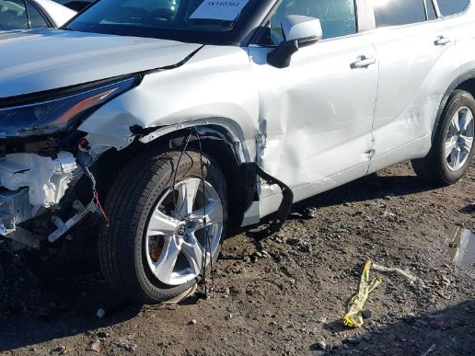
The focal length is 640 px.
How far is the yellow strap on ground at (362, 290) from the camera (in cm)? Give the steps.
Edges: (372, 262), (345, 326)
Real span ≈ 39.6 cm
Apparent span = √((372 − 345)² + (326 − 262)²) = 69 px
Distance = focal length × real span ÷ apparent span = 640 × 39.6 ÷ 69 = 367.3 cm
